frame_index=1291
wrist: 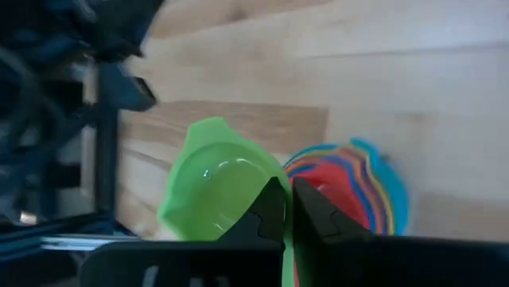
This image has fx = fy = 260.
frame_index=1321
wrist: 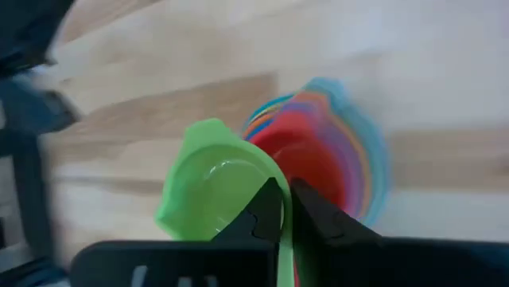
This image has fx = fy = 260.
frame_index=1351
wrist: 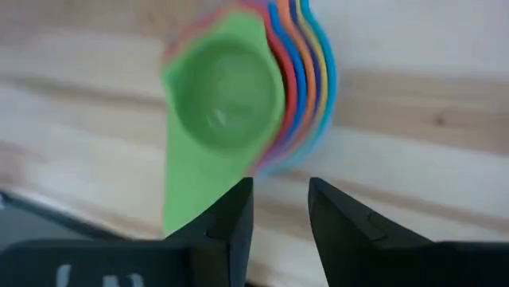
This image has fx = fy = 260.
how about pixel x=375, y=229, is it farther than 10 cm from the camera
no

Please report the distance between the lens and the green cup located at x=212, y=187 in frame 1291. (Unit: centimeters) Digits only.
12.5

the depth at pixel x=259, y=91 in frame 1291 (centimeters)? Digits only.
26.6

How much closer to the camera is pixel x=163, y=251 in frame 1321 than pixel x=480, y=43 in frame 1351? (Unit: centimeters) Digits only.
9.9

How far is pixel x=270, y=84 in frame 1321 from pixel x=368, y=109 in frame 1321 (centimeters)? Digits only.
7.4

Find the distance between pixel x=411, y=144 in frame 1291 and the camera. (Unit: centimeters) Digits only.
18.0

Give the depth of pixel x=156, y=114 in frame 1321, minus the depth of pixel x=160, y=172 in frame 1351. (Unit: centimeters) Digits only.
4.2

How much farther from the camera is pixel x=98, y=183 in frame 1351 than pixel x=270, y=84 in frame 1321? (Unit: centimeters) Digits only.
4.9

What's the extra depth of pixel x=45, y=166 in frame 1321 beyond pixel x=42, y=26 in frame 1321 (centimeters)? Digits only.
21.1

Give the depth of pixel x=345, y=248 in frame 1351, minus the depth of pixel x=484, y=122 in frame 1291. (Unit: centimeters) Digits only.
-8.3

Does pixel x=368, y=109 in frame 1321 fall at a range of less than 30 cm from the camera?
yes

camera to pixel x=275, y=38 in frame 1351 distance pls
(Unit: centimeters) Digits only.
10.3

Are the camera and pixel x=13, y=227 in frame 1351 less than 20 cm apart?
no

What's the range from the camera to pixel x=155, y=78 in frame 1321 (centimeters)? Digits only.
25.8

